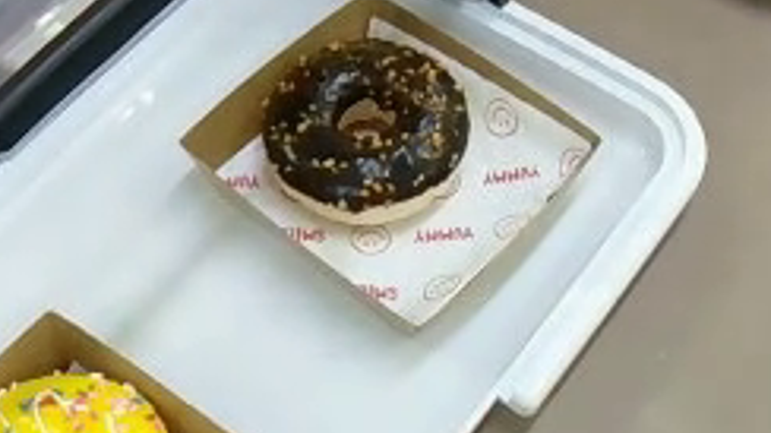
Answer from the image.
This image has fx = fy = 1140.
**Supposing the image were spun a quarter turn four times, would the yellow donut near (74, 421) lie to the right or left of the dark chocolate donut near (361, 169)?
A. left
B. right**
A

**To bring the yellow donut near (74, 421) into the middle of the view after focusing on the dark chocolate donut near (361, 169), should I tell the operator to pan right or left?
A. right
B. left**
B

